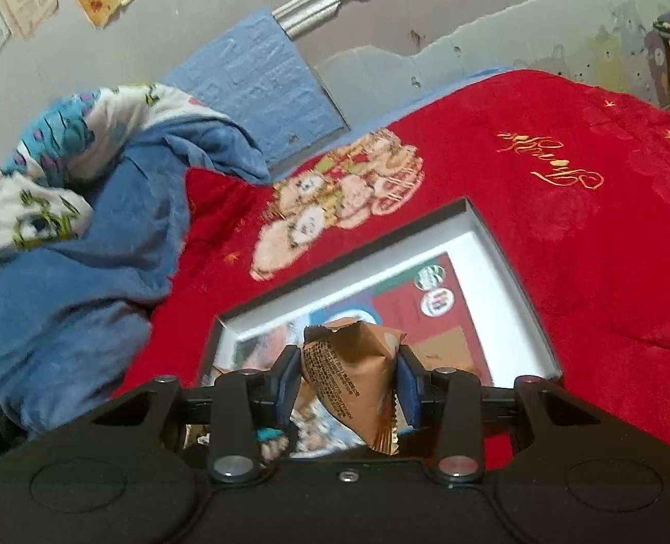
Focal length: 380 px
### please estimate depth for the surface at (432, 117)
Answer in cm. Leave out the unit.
62.2

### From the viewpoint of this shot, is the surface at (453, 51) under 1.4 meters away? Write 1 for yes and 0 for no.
1

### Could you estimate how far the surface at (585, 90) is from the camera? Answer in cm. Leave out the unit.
43.9

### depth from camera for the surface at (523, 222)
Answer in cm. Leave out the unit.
32.6

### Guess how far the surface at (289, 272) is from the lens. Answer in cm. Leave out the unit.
51.4

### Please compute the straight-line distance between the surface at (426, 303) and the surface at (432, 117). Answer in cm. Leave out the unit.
43.0

